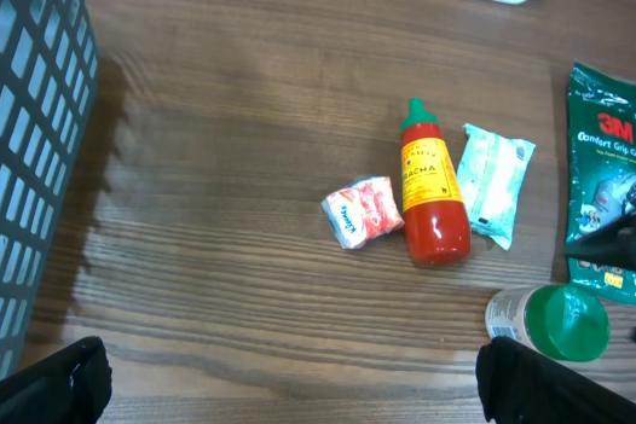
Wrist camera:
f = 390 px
If the bottle at pixel [434, 209] must leave the photo by the nearest side, which way does it travel, right or left?
1. right 2. left
1
If someone wants to set a spoon beside the bottle at pixel [434, 209] on the side opposite the gripper, which side, left or right, in the camera's view should they use?
1. right 2. left
1
From the camera's view, is it false that the package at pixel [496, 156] is to the right of the gripper?
1. no 2. yes
1
Would cropping away the right half of this picture keep the package in view?
1. no 2. yes
1
